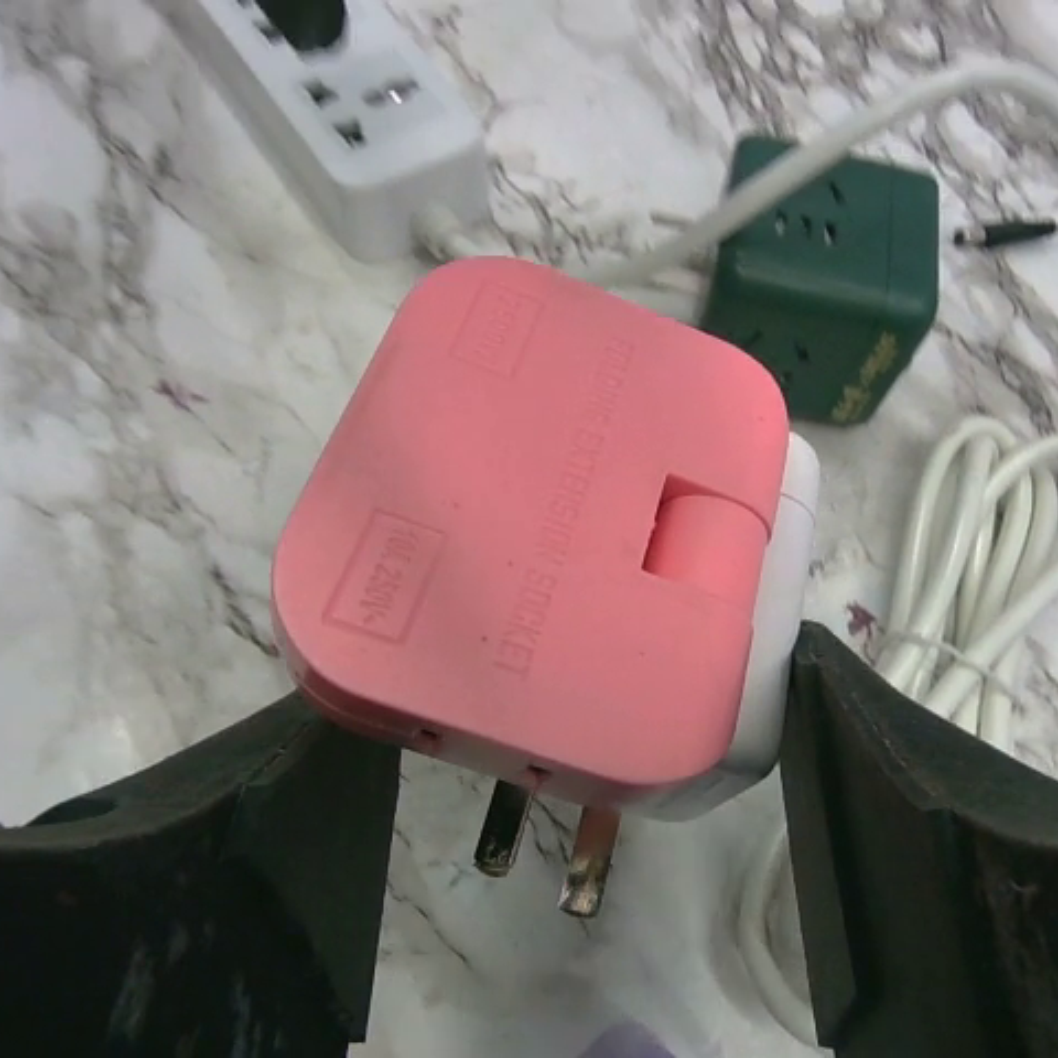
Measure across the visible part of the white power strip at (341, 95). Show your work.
Real size ≈ 5.7 cm
Endpoints: (267, 153), (410, 43)
Size in the image = sqrt((410 - 267)^2 + (153 - 43)^2) = 180 px
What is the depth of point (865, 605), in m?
0.239
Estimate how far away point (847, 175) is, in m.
0.229
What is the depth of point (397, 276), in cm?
26.6
